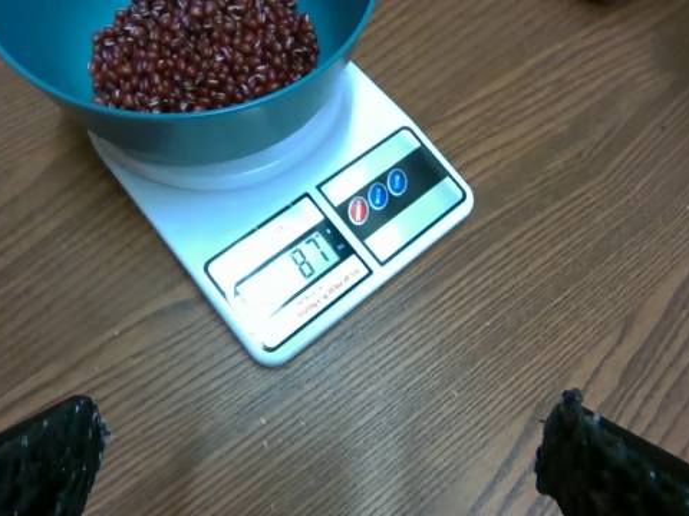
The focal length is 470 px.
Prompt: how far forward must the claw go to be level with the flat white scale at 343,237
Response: Around 15.4 cm.

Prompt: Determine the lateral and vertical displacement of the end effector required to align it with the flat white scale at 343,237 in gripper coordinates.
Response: Right 0.7 cm and down 2.5 cm.

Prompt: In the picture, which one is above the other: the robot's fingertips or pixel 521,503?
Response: The robot's fingertips.

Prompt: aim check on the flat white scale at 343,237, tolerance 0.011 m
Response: No.

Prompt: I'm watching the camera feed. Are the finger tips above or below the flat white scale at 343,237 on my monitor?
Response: Below.

